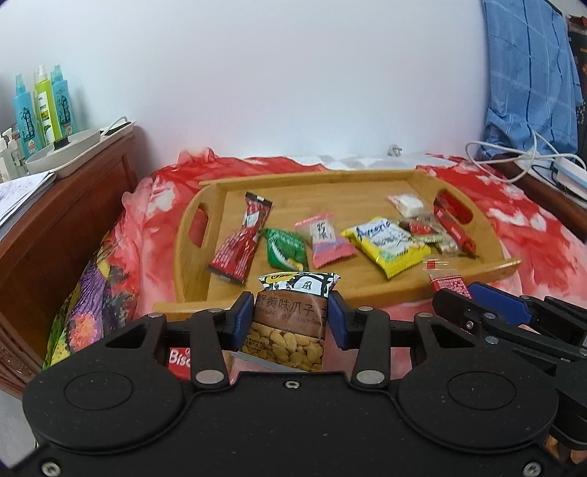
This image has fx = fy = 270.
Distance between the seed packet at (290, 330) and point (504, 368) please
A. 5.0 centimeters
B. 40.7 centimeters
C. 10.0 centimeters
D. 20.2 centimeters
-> C
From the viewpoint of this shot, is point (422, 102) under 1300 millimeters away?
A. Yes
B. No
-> A
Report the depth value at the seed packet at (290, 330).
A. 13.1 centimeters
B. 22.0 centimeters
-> A
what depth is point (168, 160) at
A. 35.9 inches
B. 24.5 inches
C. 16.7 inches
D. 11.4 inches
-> B
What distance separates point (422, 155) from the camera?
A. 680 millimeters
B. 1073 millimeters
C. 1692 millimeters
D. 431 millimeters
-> A
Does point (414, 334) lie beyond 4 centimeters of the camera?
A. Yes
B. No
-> A
